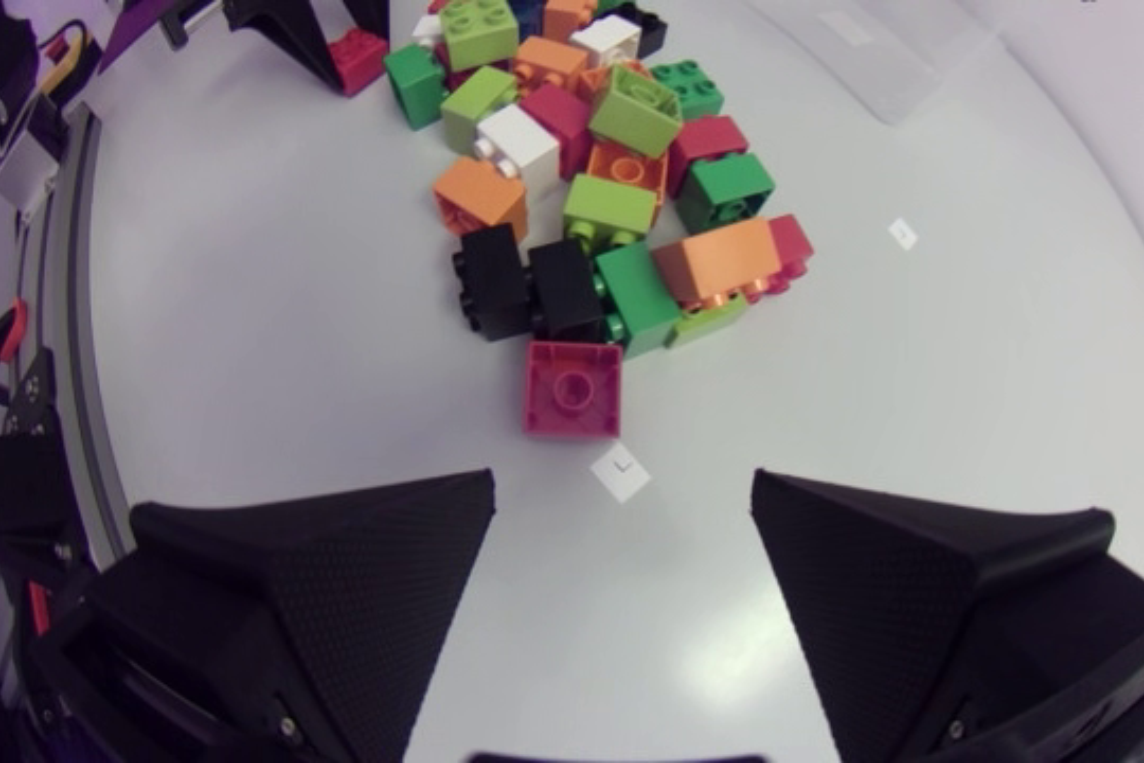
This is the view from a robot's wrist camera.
**Before I do anything, I need to know how wide the pink brick is.**
3.2 centimeters

**What distance is the pink brick from the camera at?**
16.8 centimeters

